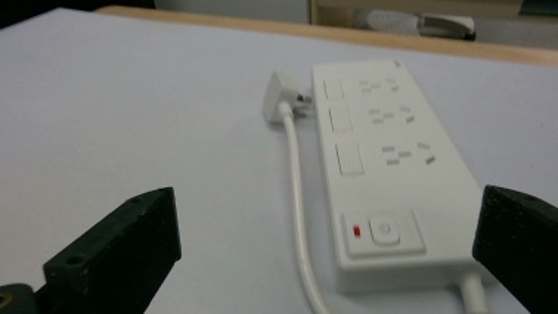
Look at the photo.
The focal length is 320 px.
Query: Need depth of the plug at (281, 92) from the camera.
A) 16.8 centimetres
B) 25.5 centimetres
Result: B
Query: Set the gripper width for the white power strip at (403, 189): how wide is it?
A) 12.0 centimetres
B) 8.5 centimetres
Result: B
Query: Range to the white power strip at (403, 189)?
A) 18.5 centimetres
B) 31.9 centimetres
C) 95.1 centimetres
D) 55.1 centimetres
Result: A
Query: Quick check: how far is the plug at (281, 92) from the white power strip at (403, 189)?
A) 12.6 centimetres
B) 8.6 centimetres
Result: A
